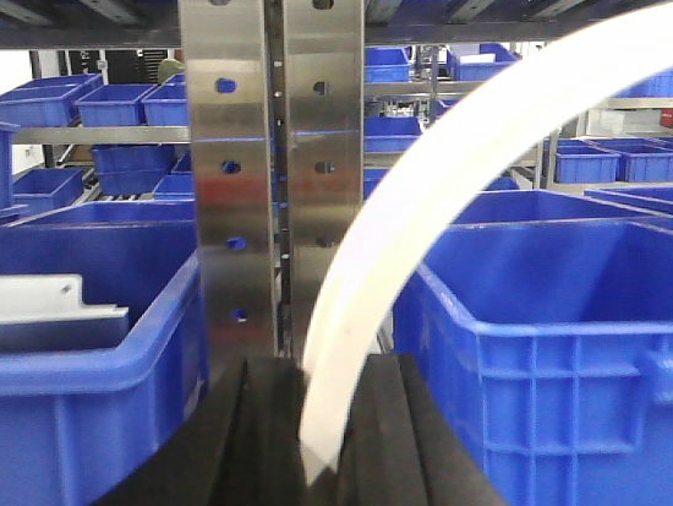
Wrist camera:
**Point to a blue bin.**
(569, 362)

